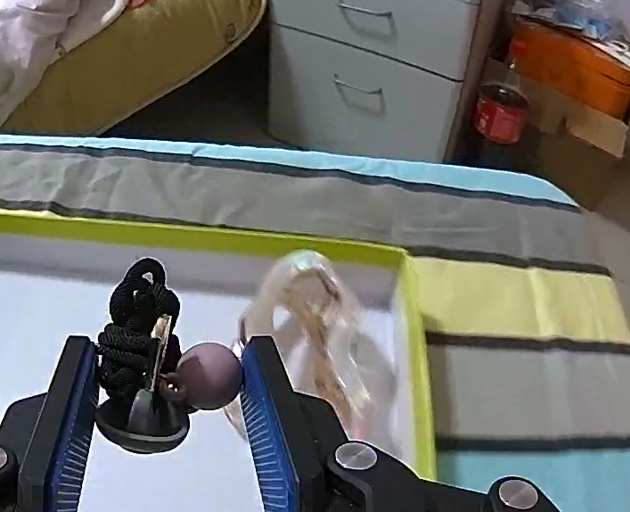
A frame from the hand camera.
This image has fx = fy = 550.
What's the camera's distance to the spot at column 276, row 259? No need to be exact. Approximately 9 inches.
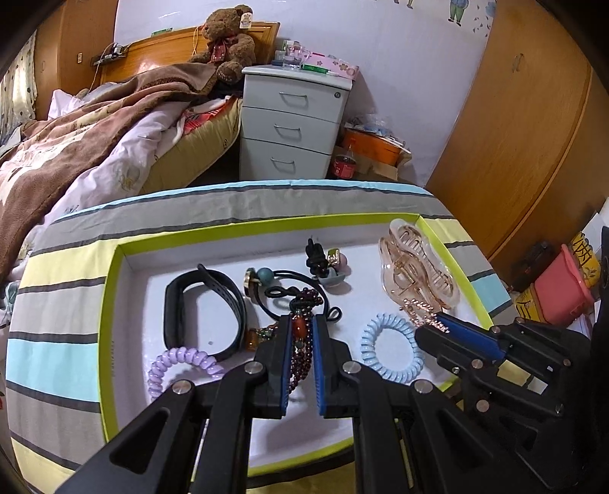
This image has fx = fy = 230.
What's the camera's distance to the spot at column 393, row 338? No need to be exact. Approximately 6 inches.
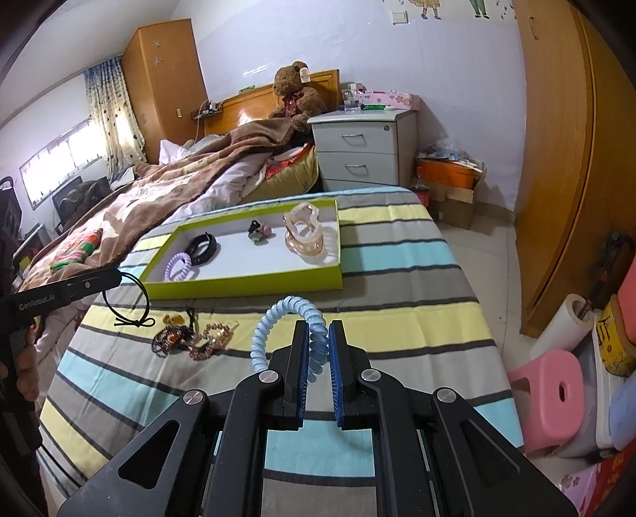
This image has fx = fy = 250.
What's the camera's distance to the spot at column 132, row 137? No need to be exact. Approximately 72 inches.
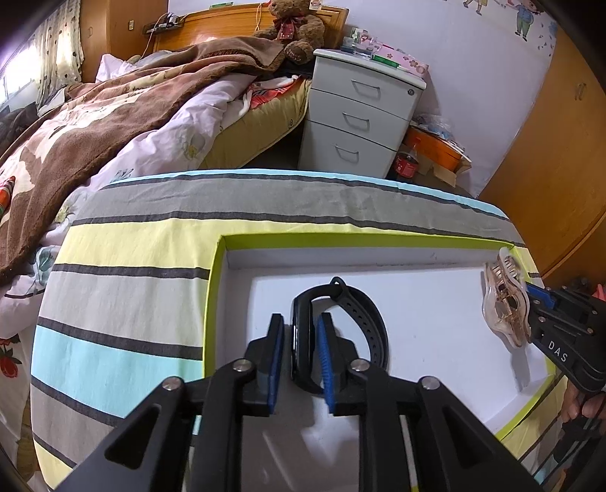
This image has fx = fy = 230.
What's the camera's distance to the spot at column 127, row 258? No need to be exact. Approximately 5 inches.
